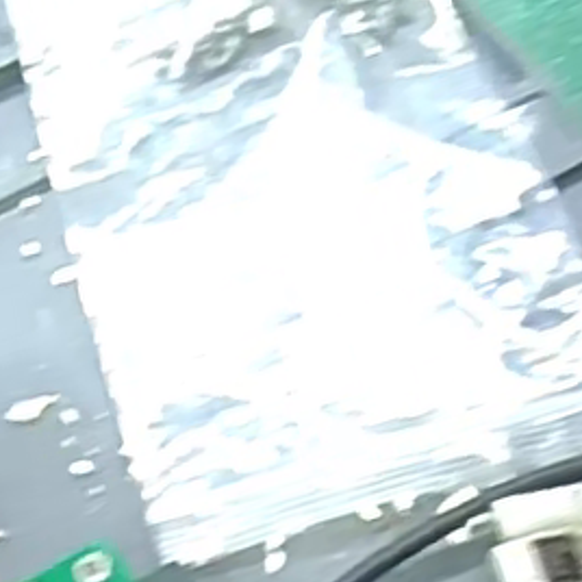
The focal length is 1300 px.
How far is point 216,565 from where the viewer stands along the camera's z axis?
11.39 inches

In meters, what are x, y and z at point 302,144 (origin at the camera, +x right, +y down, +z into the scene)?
(0.003, -0.039, 0.345)

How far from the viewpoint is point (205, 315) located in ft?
1.039

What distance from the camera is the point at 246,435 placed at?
30.1 centimetres

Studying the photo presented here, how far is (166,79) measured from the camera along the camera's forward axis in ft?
1.134

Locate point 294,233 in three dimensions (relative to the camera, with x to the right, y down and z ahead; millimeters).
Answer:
(1, -15, 331)

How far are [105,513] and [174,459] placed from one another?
0.020m

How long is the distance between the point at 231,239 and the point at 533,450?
3.54 inches

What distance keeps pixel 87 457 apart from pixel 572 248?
0.131 m

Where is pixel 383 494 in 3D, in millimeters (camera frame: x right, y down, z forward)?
(21, 47, 301)

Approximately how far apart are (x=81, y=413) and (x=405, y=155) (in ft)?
0.357

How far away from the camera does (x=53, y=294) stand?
0.319 metres

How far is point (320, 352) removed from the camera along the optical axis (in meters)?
0.313

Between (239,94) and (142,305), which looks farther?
(239,94)

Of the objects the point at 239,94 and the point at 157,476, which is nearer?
the point at 157,476

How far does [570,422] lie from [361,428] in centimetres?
4.9

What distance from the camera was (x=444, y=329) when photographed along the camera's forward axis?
32.0 centimetres

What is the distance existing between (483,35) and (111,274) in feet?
0.422

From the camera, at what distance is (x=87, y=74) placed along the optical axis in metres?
0.343

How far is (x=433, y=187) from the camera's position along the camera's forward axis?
0.338 metres
